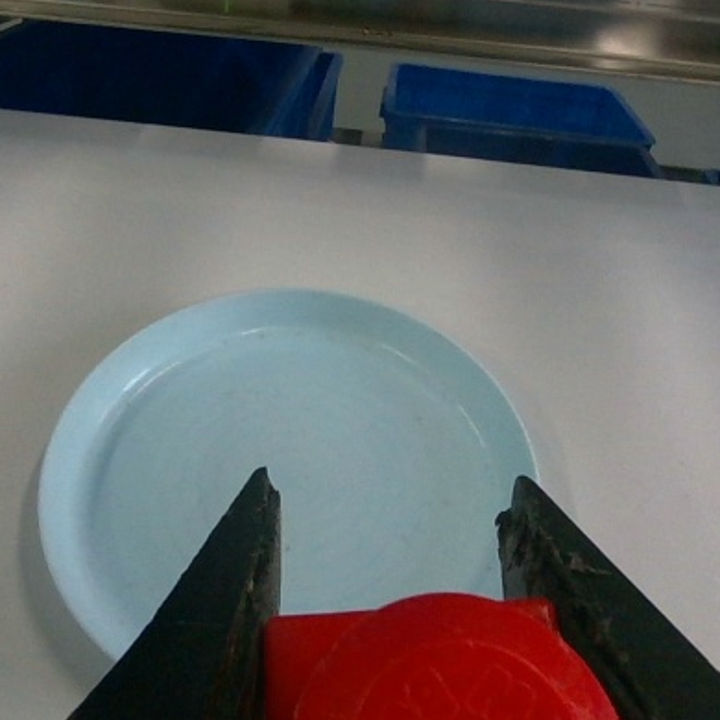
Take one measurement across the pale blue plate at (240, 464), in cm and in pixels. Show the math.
True span ≈ 18.6 cm
Edge pixels: (39, 497), (518, 421)
Apparent span = √((518 − 39)² + (497 − 421)²) = 485 px
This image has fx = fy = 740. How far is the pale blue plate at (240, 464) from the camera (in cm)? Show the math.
Distance = focal length × true span ÷ apparent span = 740 × 18.6 ÷ 485 = 28.4 cm
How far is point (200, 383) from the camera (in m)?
0.32
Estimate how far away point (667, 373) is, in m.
0.35
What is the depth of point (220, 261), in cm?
38.7
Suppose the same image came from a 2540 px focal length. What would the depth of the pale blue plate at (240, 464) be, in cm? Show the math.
Distance = focal length × true span ÷ apparent span = 2540 × 18.6 ÷ 485 = 97.4 cm
